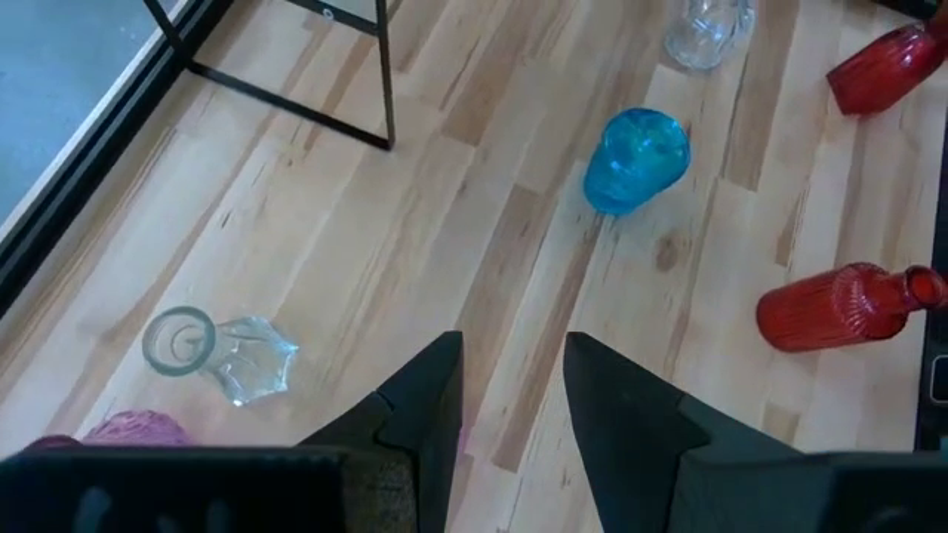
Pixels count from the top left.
- Viewed from the camera, which direction does the red vase @ 845,308 move if it trades places with the blue vase @ 640,162: left or right?
A) left B) right
- A
- To carry the blue vase @ 640,162 over to the red vase @ 845,308, should the arm head toward the right side of the frame?
A) no B) yes
- B
- If you rotated this photo by 180 degrees, would the blue vase @ 640,162 be the lower of the two, compared with the red vase @ 845,308?
A) no B) yes
- B
